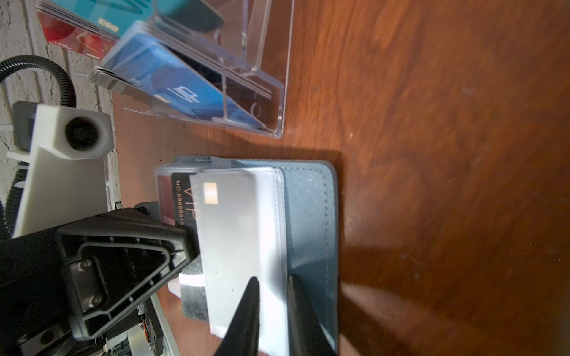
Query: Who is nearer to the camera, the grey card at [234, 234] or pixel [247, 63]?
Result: pixel [247, 63]
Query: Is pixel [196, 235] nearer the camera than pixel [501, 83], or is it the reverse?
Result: pixel [501, 83]
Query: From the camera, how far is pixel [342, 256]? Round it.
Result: 8 cm
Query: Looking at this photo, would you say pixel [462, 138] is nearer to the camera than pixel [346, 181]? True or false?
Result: true
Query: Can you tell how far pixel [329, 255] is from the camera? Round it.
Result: 8 cm
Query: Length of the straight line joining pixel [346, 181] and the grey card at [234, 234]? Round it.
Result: 6 cm
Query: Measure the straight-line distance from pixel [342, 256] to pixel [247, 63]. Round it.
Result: 8 cm
